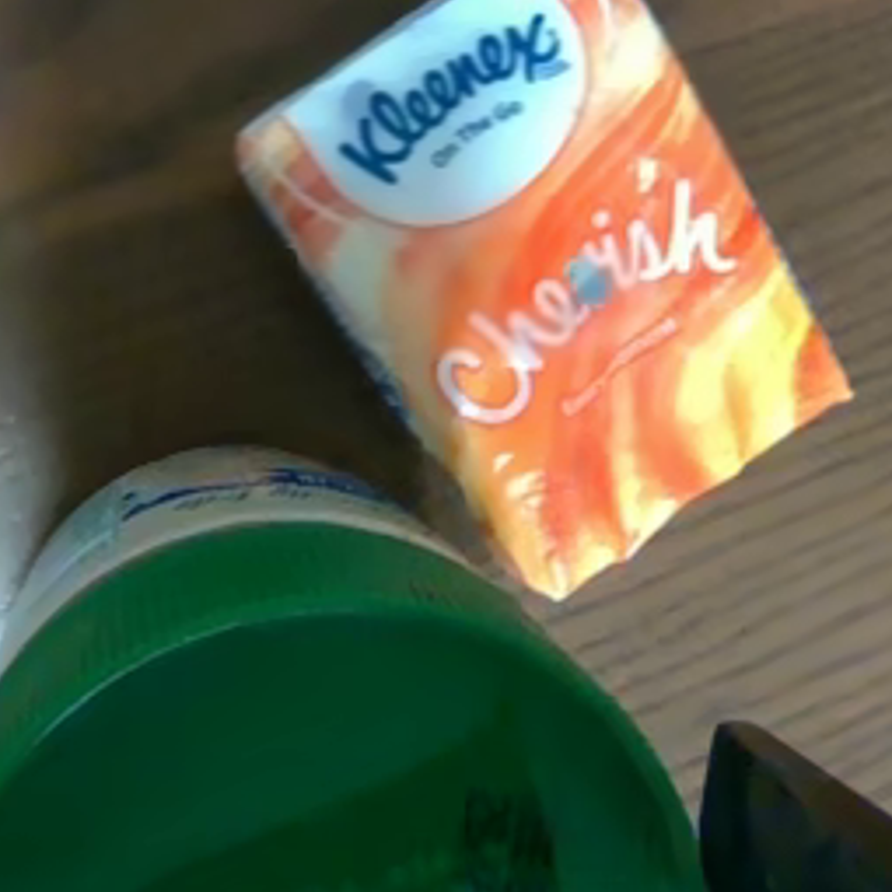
Which horizontal direction in the camera image points from the round green-lidded jar toward the orange Kleenex tissue pack: left or right?
right
Reading the objects left to right like words in a sentence, does the round green-lidded jar come after or before the orange Kleenex tissue pack?
before
